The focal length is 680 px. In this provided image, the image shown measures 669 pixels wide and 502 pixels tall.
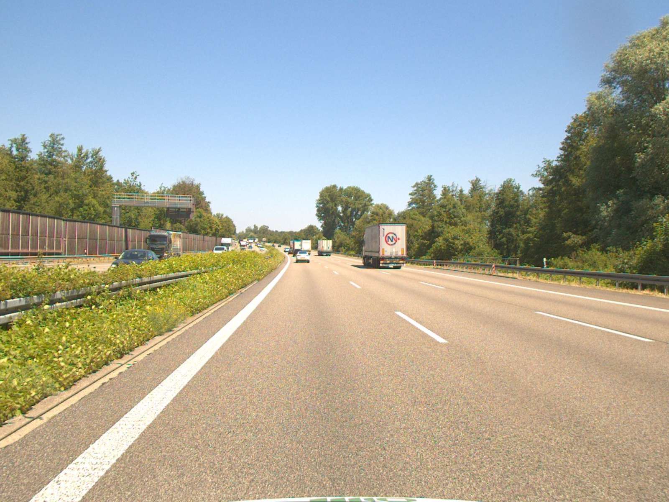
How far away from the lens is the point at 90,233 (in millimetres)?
77478

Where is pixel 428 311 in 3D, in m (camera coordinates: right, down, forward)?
(2.44, 1.50, 17.54)

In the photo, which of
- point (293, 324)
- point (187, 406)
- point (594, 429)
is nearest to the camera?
point (594, 429)

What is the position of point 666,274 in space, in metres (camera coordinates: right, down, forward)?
(14.50, 0.98, 29.64)

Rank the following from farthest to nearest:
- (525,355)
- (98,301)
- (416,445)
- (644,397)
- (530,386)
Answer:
(98,301)
(525,355)
(530,386)
(644,397)
(416,445)

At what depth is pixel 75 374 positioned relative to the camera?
7602mm

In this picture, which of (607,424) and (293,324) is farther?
(293,324)

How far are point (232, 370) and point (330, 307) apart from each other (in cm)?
1027

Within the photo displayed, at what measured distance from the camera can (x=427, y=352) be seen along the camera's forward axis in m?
10.3

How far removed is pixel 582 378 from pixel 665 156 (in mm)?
49344

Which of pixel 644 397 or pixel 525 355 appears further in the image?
pixel 525 355

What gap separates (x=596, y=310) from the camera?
18275 mm

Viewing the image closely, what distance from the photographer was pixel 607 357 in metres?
10.0

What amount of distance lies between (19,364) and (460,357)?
598 centimetres

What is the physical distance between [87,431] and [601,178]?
59.0 m

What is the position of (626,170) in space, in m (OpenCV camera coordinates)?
(23.69, -6.23, 54.90)

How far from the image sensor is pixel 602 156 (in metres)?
55.1

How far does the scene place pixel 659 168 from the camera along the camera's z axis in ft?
170

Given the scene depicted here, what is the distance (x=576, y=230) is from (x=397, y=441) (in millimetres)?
76598

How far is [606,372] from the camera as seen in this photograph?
28.6ft

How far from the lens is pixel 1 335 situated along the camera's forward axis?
8608 millimetres

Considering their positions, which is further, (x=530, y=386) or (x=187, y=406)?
(x=530, y=386)

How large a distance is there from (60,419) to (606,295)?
21983mm
